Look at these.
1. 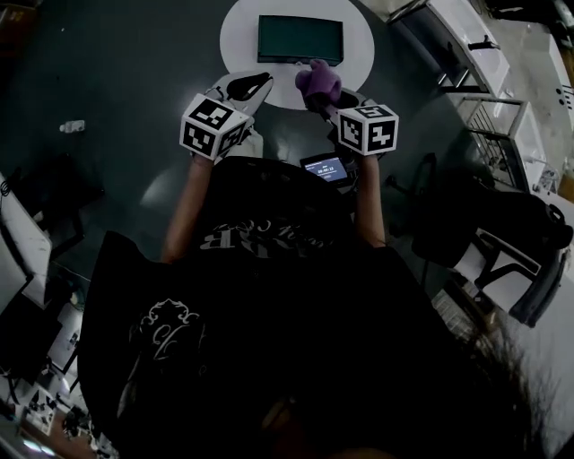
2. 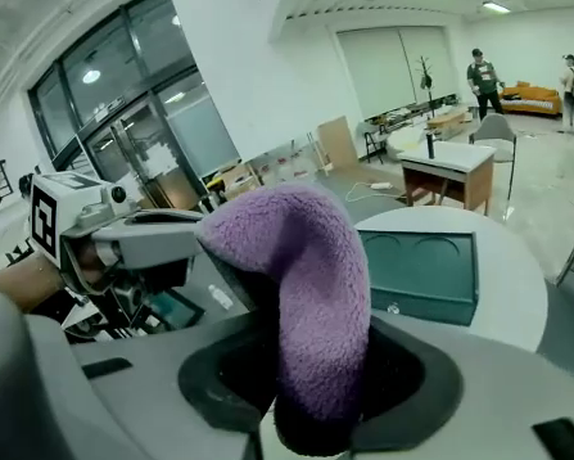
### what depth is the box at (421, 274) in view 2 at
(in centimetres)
roughly 26 centimeters

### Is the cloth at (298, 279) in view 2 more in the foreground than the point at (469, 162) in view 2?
yes

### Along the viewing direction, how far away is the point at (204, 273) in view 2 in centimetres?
roughly 216 centimeters

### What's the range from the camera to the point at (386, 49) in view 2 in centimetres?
roughly 275 centimeters

